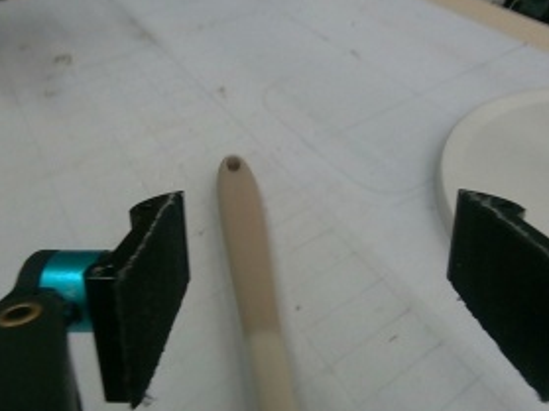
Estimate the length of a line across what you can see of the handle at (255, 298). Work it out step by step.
True size ≈ 1.9 cm
Opposite edges: (236, 302), (277, 295)
Apparent size = √((277 - 236)² + (302 - 295)²) = 42 px
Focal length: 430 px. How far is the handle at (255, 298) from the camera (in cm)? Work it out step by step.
Distance = focal length · true size / apparent size = 430 · 1.9 / 42 = 19.5 cm
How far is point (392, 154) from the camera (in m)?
0.266
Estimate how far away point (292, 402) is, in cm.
16.7
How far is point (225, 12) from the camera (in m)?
0.425
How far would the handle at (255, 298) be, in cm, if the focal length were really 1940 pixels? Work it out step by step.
Distance = focal length · true size / apparent size = 1940 · 1.9 / 42 = 87.8 cm
